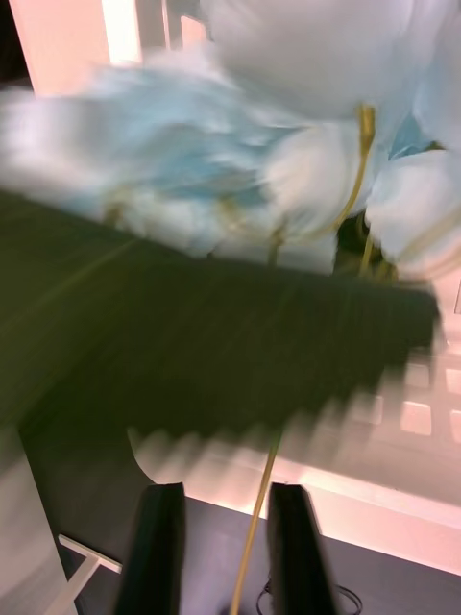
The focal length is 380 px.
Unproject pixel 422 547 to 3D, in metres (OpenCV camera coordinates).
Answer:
(0.172, 0.214, 0.332)

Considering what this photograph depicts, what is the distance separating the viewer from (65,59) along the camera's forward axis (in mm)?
291

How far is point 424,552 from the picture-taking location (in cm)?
33.2

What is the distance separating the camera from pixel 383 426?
203mm

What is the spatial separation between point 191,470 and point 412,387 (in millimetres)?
279

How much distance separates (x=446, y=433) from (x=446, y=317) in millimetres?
79

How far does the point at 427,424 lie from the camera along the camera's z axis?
202mm

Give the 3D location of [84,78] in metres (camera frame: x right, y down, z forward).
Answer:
(-0.113, -0.180, 0.291)

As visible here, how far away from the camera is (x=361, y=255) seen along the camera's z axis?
0.243 meters

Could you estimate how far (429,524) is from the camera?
0.318 metres

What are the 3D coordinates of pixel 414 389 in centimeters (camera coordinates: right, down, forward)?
(11.2, 4.9, 22.5)

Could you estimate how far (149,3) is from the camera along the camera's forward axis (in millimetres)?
147

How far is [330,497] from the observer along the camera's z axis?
1.157ft

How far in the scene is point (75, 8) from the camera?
272 millimetres

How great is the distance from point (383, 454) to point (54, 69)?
360mm

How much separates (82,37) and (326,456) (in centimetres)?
33.2

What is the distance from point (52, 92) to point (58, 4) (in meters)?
0.060
